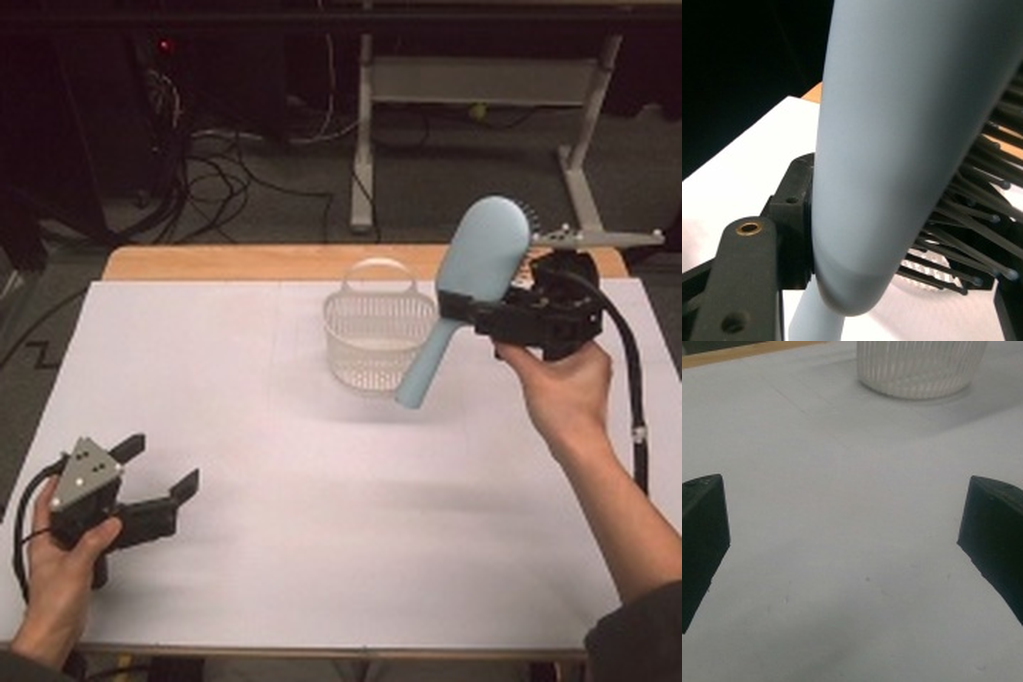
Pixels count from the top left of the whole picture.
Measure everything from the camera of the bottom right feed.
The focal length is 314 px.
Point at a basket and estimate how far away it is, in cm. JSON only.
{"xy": [921, 366], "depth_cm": 27.4}
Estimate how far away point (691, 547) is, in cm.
8.1
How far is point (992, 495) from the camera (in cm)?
9.0
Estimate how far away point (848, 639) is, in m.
0.14
